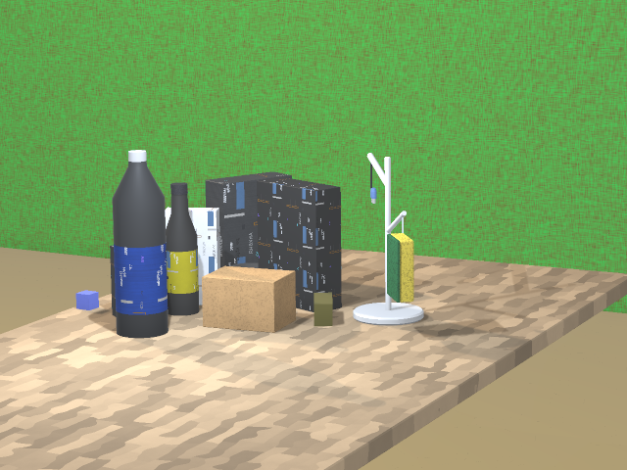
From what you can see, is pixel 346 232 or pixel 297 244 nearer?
pixel 297 244

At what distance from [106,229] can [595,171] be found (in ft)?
6.63

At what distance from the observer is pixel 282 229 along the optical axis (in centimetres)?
340.1

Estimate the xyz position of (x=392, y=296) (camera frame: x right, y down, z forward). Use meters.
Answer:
(0.132, 0.102, 3.183)

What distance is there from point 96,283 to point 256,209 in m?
3.41

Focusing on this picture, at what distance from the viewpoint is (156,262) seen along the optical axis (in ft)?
10.45

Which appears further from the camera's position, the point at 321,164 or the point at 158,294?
the point at 321,164

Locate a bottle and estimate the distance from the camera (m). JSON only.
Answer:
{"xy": [140, 253], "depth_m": 3.170}

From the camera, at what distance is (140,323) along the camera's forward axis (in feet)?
10.48

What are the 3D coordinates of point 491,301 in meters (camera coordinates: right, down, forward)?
(0.322, 0.120, 3.442)

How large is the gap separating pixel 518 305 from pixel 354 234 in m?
3.42

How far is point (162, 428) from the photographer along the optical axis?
2.68 meters

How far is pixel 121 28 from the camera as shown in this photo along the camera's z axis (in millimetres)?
7149

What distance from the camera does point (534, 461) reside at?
4.79 meters

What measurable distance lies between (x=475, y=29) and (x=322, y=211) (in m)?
3.22

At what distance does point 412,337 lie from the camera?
318.2cm

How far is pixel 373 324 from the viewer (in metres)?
3.27

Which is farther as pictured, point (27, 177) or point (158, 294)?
point (27, 177)
